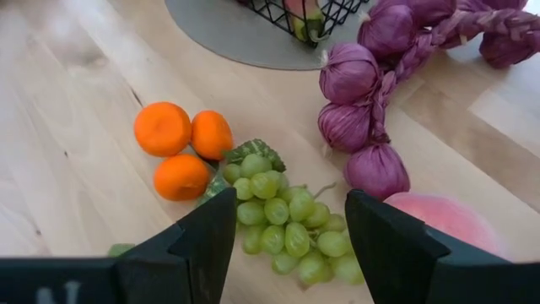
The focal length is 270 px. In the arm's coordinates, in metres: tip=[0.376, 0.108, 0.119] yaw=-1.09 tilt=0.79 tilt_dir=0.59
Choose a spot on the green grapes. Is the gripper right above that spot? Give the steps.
Green grapes: pixel (290, 227)
Spot straight below the gripper: (300, 231)
Offset right in the image ≈ -0.006 m
Offset up in the image ≈ 0.003 m
Image right, in the arm's axes = (cos(yaw), sin(yaw)) = (cos(-1.09), sin(-1.09)) = (0.462, -0.887)
Image up, in the arm's axes = (-sin(yaw), cos(yaw)) = (0.887, 0.462)
Move = offset right · image right + offset up · image up = -0.006 · (0.462, -0.887) + 0.003 · (0.887, 0.462) = (0.000, 0.007) m
Target = tip + move = (0.376, 0.108) + (0.000, 0.007) = (0.376, 0.115) m
Length of the move = √(0.000² + 0.007²) = 0.007 m
Lined up (within 0.02 m)? 0.007 < 0.02, so yes
